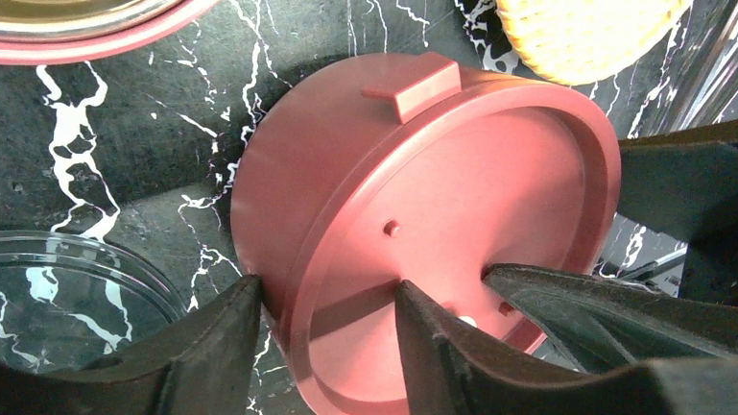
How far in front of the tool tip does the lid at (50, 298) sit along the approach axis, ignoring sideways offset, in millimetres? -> 14 mm.
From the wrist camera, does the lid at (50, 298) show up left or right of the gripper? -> Left.
